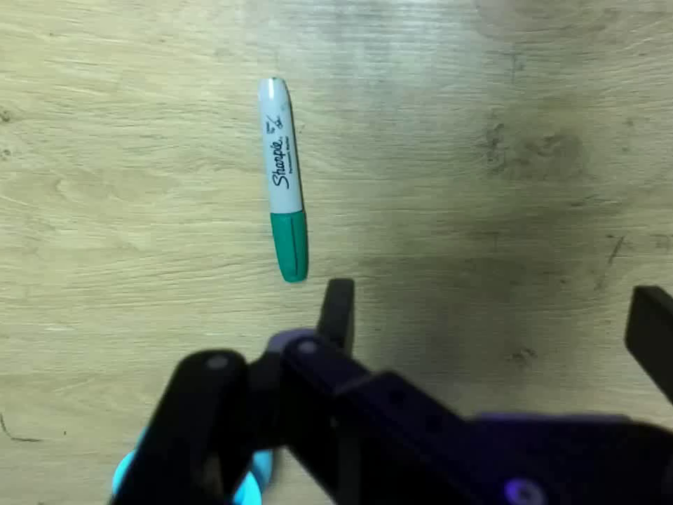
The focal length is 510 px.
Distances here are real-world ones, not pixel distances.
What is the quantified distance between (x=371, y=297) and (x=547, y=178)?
150 millimetres

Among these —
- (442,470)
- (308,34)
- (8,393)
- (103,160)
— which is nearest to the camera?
(442,470)

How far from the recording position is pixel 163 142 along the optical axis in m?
0.358

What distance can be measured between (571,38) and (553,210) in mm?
111

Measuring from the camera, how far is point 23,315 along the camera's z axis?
41.7 cm

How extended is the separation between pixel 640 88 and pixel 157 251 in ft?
1.140

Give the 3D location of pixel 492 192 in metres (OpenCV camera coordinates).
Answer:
(0.107, -0.041, 0.346)

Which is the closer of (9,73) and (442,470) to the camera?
(442,470)

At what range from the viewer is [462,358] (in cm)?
39.3

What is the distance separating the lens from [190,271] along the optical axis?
39.0 centimetres

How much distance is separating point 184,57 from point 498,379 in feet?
1.057

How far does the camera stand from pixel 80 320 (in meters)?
0.413

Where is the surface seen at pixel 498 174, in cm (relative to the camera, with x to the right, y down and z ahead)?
(11.0, -5.3, 34.2)

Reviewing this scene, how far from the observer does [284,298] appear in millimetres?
390

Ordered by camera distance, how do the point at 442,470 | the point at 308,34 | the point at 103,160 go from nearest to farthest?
the point at 442,470 < the point at 308,34 < the point at 103,160

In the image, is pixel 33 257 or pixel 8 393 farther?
pixel 8 393

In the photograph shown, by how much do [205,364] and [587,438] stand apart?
0.075 m

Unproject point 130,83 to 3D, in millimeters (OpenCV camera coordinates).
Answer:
(-132, -109, 348)

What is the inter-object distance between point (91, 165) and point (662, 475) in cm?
37.7

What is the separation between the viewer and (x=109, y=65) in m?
0.345

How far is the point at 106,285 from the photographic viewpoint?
401mm

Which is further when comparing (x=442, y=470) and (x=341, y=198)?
(x=341, y=198)

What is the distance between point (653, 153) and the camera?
0.326 metres
